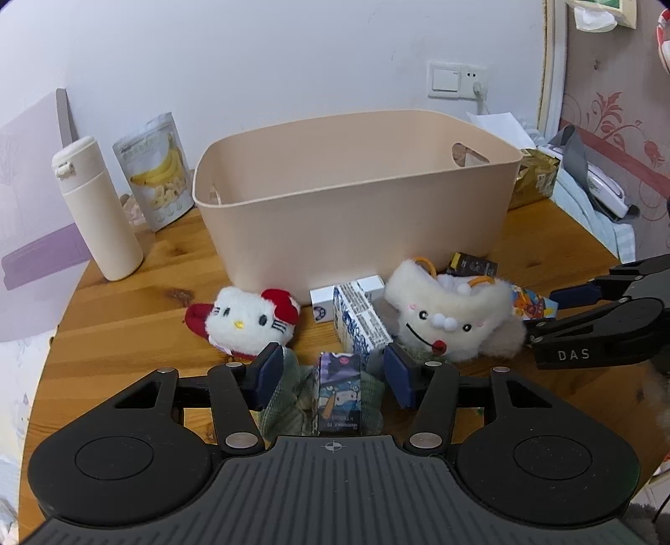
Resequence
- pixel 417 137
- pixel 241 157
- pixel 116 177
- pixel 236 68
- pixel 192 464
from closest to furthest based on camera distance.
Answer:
pixel 192 464 < pixel 241 157 < pixel 417 137 < pixel 236 68 < pixel 116 177

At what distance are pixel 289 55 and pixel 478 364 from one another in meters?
0.60

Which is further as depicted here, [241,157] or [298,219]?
[241,157]

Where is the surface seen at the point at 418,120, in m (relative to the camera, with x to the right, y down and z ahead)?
(0.111, -0.208, 0.374)

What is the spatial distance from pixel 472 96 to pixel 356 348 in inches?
28.58

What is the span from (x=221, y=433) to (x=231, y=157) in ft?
1.12

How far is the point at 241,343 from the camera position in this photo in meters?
0.21

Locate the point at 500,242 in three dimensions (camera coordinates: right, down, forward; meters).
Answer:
(0.196, -0.039, 0.336)

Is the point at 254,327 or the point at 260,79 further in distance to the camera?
the point at 260,79

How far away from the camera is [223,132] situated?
1.849 ft

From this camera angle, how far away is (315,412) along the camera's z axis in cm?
15.9

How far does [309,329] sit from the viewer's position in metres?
0.26

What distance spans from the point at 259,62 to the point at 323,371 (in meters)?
0.58

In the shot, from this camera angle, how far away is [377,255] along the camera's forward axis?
243 millimetres

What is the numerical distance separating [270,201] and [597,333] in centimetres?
20.7

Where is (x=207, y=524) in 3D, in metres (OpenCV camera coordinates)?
(-0.021, 0.041, 0.036)

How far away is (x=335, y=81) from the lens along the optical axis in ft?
1.82

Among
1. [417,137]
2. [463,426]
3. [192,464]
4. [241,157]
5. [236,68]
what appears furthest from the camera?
[236,68]

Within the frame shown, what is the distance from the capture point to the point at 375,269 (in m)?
0.25

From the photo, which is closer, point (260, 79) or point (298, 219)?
point (298, 219)

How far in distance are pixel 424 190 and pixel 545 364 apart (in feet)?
0.47

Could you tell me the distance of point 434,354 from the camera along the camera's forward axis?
200 mm

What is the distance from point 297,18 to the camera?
449 mm
